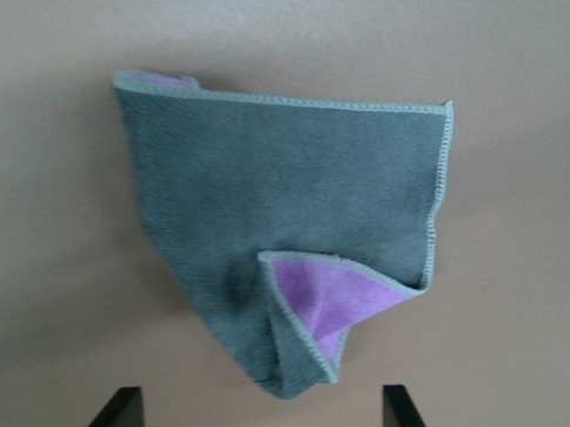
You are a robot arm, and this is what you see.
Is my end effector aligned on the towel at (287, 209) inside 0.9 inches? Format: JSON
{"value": false}
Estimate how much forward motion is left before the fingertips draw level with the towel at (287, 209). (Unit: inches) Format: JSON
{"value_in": 4.1}
